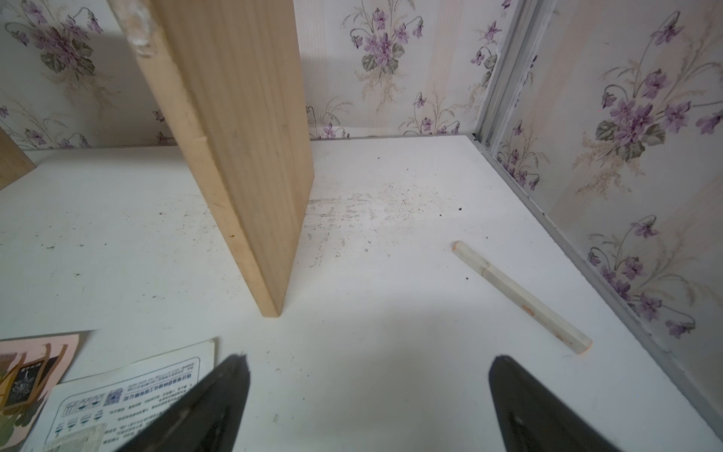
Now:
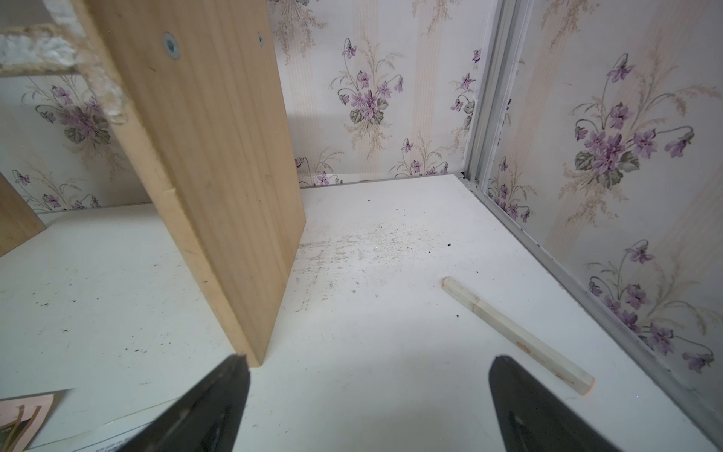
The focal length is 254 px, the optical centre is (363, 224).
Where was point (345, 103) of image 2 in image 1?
[357, 46]
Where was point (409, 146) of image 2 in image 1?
[422, 101]
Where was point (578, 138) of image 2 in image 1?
[605, 105]
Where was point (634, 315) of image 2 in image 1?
[627, 285]
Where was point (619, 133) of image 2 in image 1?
[650, 104]
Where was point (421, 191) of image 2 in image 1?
[432, 152]
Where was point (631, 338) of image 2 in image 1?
[621, 305]
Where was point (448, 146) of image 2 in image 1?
[462, 104]
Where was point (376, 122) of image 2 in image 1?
[389, 71]
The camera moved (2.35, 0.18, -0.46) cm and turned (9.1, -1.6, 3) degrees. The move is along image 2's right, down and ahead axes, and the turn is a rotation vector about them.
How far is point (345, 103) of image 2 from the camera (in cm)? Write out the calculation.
Match in image 1: (357, 46)
Lens distortion: small, but non-square pixels can throw off triangulation
Depth by eye: about 45.1 cm
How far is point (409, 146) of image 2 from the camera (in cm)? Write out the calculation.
Match in image 1: (422, 101)
Lens distortion: small, but non-square pixels can throw off triangulation
Depth by eye: about 50.6 cm
